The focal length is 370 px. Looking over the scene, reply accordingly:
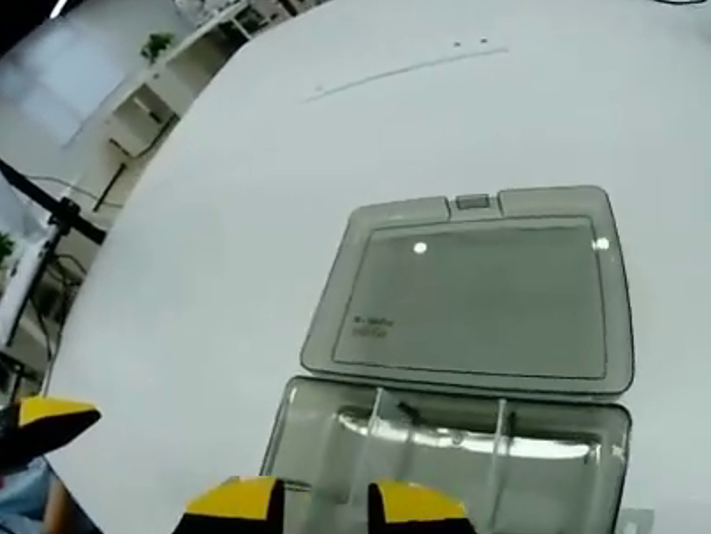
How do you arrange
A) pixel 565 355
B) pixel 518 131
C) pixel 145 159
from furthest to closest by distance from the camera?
pixel 145 159 > pixel 518 131 > pixel 565 355

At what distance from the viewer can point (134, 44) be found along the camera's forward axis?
12.984 feet

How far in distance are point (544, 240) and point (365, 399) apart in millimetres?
128

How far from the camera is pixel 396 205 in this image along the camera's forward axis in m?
0.233

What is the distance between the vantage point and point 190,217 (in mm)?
449

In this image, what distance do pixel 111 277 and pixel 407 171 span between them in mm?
488

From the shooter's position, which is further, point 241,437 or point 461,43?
point 461,43

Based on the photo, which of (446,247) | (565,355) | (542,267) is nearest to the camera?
(565,355)

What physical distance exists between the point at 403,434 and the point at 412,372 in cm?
3.9

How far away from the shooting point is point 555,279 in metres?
0.167

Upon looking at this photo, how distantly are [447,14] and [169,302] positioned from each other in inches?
21.41

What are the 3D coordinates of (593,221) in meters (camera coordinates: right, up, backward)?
(0.127, 0.028, -0.168)

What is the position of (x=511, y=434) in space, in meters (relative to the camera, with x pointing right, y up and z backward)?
(0.077, -0.078, -0.155)

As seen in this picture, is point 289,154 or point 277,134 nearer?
point 289,154

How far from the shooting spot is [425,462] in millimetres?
168

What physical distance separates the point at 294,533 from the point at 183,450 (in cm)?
12.7

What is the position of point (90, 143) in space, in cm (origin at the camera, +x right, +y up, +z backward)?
(-333.6, 173.2, -374.3)

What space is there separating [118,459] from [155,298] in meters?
0.188

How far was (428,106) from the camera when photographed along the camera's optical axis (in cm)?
33.3

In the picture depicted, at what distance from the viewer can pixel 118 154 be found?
4.105 meters

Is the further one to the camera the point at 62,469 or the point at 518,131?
the point at 62,469

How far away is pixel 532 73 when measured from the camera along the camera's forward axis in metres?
0.295

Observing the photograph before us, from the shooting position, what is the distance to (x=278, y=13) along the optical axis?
3.452 m
